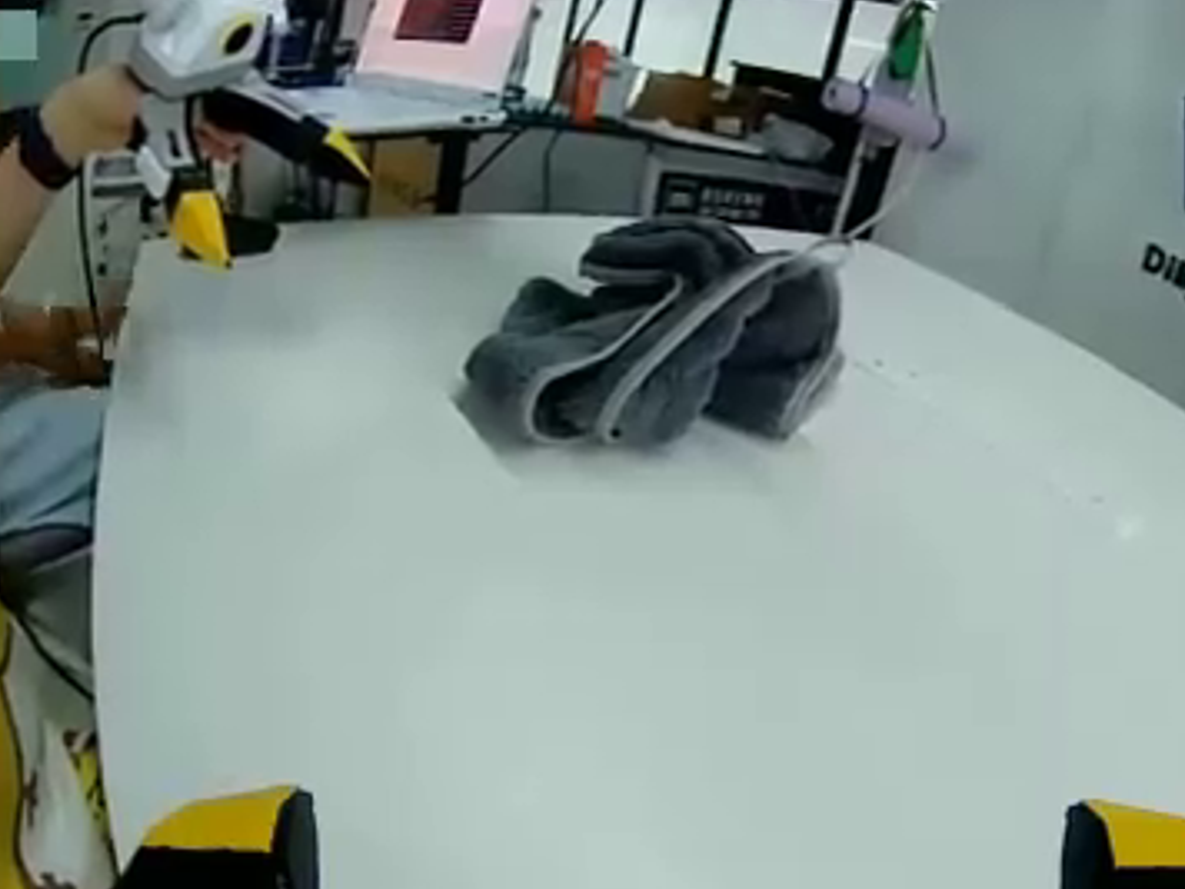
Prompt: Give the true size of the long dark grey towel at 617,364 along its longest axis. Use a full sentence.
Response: Based on the photo, the length of the long dark grey towel at 617,364 is estimated at 8.7 inches.

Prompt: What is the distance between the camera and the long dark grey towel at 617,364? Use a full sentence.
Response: The long dark grey towel at 617,364 has a depth from the camera of 15.3 inches.

